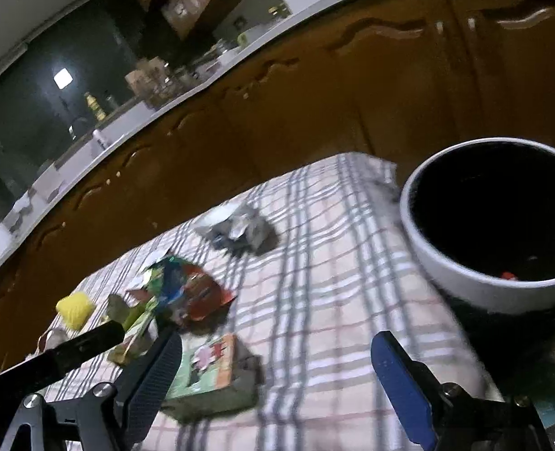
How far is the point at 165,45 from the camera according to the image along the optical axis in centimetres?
178.1

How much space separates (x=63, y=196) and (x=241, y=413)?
1.57 metres

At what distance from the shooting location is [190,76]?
1694mm

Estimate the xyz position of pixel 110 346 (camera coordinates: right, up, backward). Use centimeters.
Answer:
(-12.5, -8.6, -16.6)

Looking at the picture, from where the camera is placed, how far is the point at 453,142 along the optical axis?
55.6 cm

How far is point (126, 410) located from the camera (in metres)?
0.06

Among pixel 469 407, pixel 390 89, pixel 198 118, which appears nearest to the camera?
pixel 469 407

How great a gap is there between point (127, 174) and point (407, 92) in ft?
4.49

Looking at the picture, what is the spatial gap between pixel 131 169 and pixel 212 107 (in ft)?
1.88

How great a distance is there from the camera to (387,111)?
0.67 meters

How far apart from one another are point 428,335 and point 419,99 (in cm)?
60.7

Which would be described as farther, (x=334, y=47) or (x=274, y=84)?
(x=274, y=84)

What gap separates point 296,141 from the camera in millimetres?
1147

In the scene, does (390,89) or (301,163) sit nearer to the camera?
(390,89)

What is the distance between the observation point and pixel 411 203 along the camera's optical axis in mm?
229

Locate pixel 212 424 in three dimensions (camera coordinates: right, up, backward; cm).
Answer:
(-5.0, -14.8, -16.7)

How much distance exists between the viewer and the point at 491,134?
44.9 centimetres

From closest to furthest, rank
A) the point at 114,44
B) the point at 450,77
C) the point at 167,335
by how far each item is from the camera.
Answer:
1. the point at 167,335
2. the point at 450,77
3. the point at 114,44

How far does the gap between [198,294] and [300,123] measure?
0.92m

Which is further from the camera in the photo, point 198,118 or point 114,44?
point 114,44

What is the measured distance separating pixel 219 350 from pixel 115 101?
2.16m

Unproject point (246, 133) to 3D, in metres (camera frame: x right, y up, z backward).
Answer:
(-0.166, 0.507, -1.474)

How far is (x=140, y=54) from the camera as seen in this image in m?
1.71
